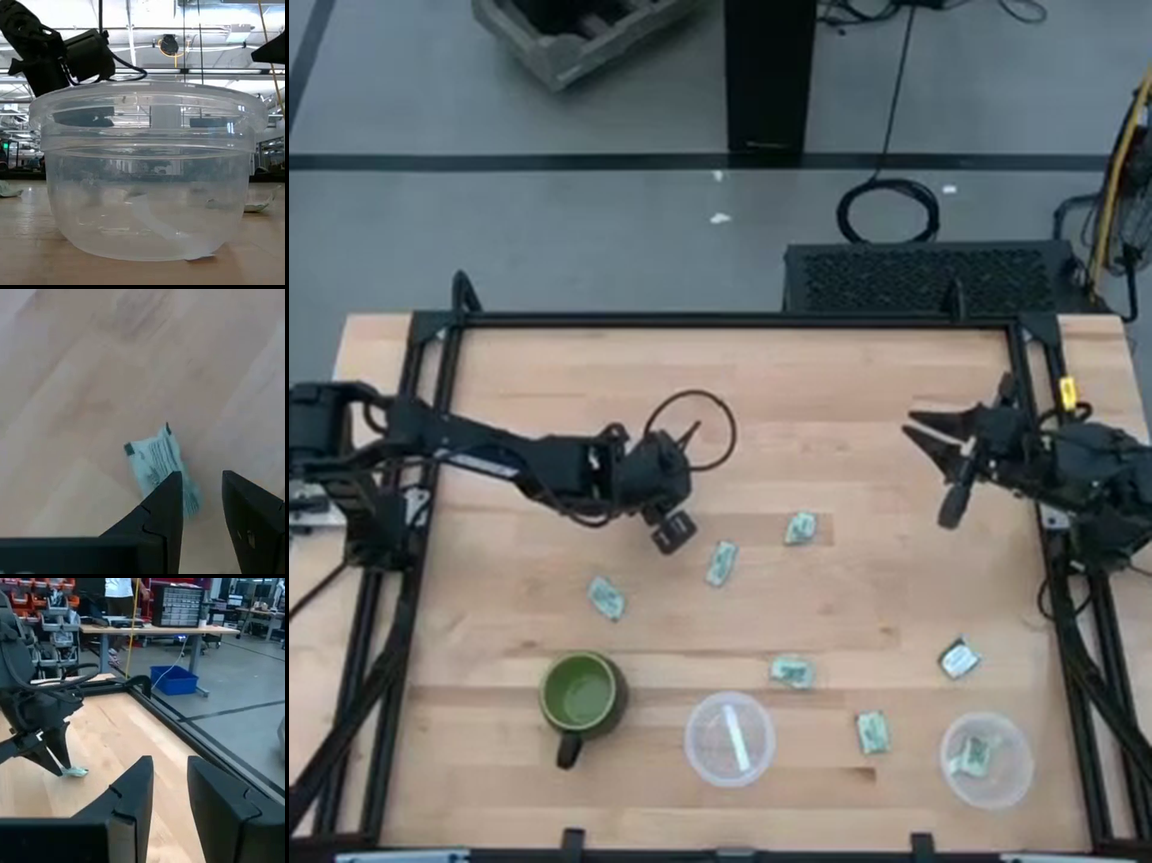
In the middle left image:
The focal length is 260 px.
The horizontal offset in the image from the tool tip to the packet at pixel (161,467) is 0.017 m to the left.
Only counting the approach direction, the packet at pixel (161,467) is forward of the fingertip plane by 0.013 m.
